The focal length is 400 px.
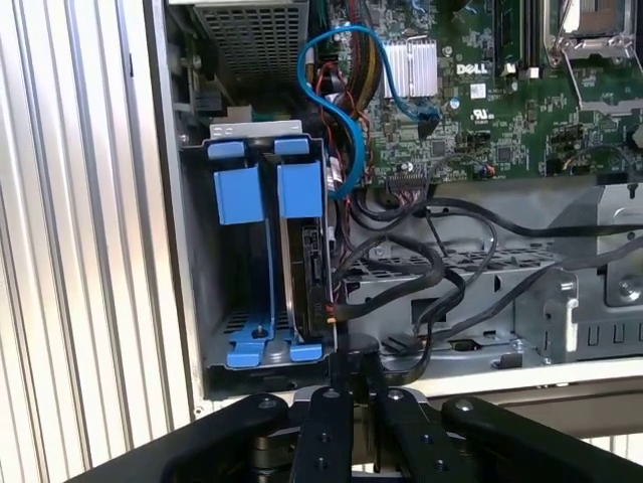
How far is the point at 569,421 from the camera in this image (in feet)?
0.697

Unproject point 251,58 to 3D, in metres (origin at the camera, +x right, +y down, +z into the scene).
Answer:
(-0.043, -0.117, 0.246)

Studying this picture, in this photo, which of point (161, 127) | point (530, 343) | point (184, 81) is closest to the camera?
point (161, 127)

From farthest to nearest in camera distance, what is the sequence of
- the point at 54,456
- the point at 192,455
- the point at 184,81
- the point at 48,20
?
the point at 54,456 > the point at 48,20 > the point at 184,81 > the point at 192,455

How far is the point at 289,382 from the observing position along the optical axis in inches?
7.79

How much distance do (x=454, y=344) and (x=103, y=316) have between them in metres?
0.287

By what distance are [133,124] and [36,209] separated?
0.351 ft

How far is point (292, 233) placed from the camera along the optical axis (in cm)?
20.3

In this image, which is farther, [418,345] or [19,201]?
[19,201]

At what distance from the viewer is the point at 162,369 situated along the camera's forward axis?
1.156ft

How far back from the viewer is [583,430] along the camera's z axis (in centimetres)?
21.4

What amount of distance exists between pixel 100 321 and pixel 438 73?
1.164 ft

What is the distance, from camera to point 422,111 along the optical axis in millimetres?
331

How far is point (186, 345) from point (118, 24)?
0.921 feet

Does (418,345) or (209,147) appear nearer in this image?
(209,147)

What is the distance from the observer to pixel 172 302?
1.134 feet

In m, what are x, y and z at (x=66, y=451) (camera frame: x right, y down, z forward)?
(-0.225, 0.181, 0.348)

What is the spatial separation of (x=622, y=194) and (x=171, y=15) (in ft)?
0.974

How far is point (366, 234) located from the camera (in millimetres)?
350

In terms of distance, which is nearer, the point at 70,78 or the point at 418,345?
the point at 418,345

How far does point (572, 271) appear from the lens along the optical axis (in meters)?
0.273

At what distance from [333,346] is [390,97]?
0.705 ft

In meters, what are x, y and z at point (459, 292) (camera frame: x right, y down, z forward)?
(0.093, 0.030, 0.267)
